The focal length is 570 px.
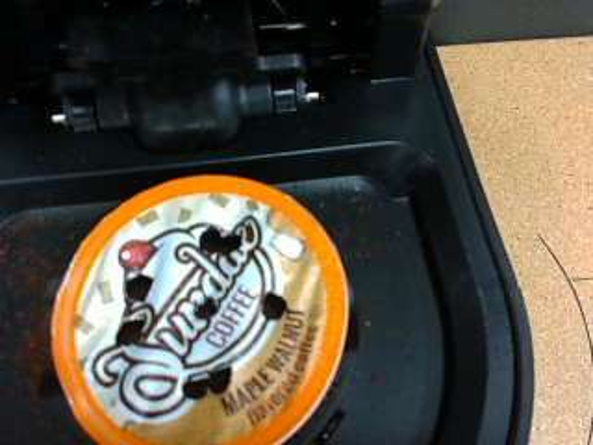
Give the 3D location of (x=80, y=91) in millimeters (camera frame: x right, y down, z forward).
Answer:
(-47, -27, 119)

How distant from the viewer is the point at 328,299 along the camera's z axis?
0.323 feet

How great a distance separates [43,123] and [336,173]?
65mm

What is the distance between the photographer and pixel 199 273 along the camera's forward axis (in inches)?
3.94

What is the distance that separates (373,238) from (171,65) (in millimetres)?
54

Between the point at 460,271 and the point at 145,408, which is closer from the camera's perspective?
the point at 145,408

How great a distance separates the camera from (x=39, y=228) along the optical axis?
12.1 centimetres

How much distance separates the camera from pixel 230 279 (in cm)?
10.0

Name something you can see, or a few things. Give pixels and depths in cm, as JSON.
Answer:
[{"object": "pod", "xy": [201, 312], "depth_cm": 9.7}, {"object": "black chamber", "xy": [410, 279], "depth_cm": 11.8}]

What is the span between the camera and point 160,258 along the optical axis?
0.330 feet

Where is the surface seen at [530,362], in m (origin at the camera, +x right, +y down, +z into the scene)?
(0.040, 0.025, 0.101)

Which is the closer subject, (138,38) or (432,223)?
(138,38)

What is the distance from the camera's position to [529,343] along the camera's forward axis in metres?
0.103

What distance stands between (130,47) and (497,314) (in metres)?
0.080

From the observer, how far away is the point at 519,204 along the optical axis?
0.432 metres

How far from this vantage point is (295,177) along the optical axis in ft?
0.417

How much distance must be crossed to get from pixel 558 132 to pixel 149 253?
44.1 cm
